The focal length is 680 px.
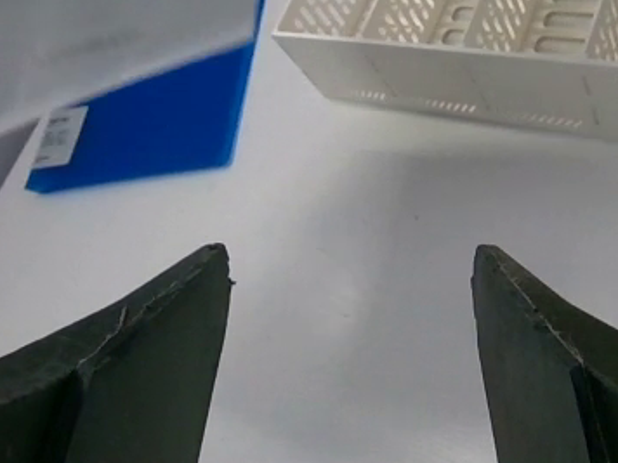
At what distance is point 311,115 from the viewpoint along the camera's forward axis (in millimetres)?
591

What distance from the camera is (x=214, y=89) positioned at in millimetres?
666

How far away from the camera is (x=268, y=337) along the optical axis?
1.722ft

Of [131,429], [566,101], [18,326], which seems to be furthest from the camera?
[18,326]

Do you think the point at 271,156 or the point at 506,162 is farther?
the point at 271,156

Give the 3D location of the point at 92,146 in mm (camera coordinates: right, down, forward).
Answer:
(-221, -89, 717)

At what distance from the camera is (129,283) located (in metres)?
0.621

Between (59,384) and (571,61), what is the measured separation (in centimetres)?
37.2

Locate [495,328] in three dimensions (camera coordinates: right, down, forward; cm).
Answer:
(3.3, 1.7, 11.8)

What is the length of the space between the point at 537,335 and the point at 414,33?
50.0 cm

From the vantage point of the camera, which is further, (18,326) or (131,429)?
(18,326)

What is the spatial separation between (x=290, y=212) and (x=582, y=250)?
9.22 inches

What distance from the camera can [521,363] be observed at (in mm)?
97

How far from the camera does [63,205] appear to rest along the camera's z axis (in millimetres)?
710

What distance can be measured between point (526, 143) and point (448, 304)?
0.130 meters

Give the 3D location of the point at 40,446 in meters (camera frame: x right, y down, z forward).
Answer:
(-0.026, 0.021, 0.072)

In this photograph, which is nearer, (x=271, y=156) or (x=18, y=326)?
(x=271, y=156)

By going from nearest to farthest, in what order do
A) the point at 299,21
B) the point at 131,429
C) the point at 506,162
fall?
the point at 131,429, the point at 506,162, the point at 299,21

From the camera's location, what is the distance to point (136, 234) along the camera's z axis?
641 millimetres

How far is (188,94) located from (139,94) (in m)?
0.066

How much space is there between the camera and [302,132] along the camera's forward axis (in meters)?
0.589

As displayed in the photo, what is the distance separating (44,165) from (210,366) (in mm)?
652

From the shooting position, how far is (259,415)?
50.2 cm
